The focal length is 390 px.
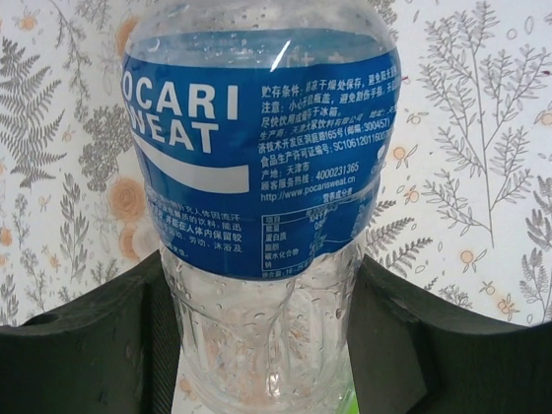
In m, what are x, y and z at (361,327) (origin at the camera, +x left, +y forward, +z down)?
(-0.024, 0.112, 0.035)

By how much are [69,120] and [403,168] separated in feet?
1.030

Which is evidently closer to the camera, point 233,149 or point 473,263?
point 233,149

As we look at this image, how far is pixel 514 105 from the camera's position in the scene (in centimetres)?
26.9

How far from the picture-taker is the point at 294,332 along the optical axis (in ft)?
0.347

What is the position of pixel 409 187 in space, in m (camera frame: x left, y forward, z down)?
(-0.099, 0.291, -0.014)

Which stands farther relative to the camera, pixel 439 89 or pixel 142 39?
pixel 439 89

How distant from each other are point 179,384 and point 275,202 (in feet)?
1.115

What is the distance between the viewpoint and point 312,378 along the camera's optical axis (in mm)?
123

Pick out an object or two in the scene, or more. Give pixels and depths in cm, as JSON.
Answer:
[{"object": "blue-label bottle", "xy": [258, 159], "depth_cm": 6.9}]

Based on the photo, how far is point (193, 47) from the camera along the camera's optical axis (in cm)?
6.6

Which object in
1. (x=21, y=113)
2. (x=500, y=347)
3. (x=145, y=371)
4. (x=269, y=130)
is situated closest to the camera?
(x=500, y=347)

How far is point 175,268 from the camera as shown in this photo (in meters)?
0.097

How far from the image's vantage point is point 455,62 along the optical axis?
0.276m

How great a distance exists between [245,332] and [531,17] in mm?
290

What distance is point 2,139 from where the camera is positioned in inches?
15.52

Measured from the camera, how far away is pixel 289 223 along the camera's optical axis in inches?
3.06

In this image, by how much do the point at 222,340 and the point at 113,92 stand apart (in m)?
0.318
